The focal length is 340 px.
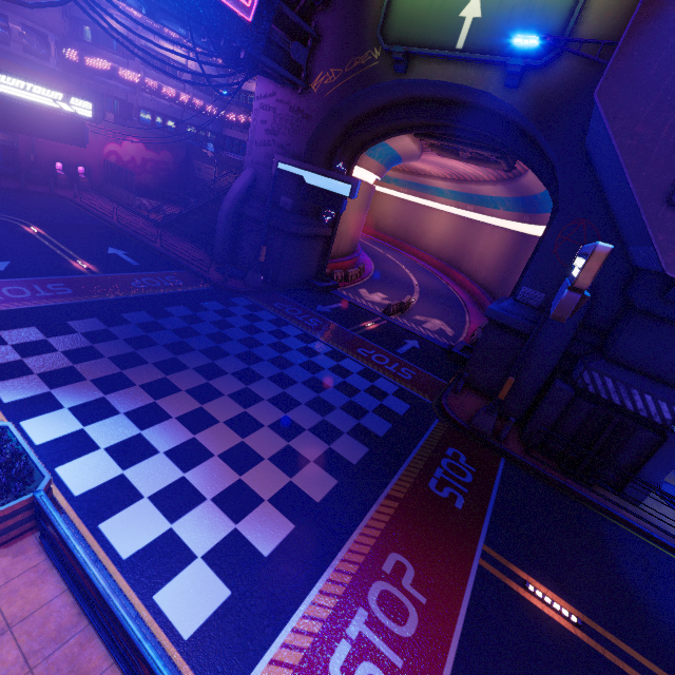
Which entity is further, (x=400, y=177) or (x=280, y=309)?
(x=400, y=177)

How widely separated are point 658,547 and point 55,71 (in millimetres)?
48299

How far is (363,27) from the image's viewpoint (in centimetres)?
1598

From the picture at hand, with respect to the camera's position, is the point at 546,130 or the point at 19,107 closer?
the point at 19,107

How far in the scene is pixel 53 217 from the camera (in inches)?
854

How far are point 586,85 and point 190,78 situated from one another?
36818 millimetres

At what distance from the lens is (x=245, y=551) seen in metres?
6.87

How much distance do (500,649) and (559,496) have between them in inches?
249

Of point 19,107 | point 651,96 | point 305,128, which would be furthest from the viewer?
point 305,128

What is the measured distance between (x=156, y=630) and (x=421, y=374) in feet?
43.9

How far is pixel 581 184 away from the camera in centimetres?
1291

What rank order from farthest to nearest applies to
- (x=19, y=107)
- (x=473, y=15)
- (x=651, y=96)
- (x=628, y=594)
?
(x=473, y=15)
(x=19, y=107)
(x=628, y=594)
(x=651, y=96)

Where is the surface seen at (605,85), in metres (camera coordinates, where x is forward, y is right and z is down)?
(8.39, 6.67, -6.25)

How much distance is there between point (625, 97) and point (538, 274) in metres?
6.98

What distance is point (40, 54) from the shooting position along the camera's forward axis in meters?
24.9

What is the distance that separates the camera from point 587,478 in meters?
12.0

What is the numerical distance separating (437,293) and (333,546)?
98.7ft

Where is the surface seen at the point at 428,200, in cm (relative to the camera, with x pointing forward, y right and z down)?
(5241, 1417, -2121)

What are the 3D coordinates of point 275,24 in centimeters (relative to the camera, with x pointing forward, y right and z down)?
(1573, -288, -1457)

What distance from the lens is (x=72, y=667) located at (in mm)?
4672

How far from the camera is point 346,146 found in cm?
2131

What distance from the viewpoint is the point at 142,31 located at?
2948 cm

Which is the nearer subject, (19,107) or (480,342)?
(19,107)
